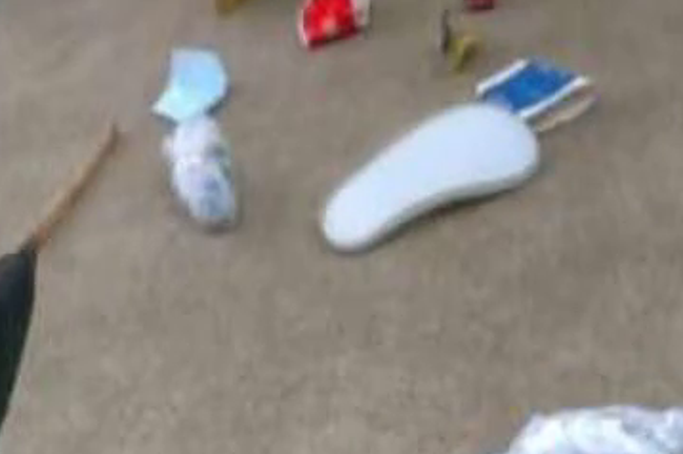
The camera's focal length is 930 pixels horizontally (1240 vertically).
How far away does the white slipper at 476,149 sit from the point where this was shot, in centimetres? 98.1cm
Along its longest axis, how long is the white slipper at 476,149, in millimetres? 236mm
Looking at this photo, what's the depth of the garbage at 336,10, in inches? 54.3in
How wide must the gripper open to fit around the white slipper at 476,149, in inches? 3.2in
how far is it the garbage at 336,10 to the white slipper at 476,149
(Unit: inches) 18.5in
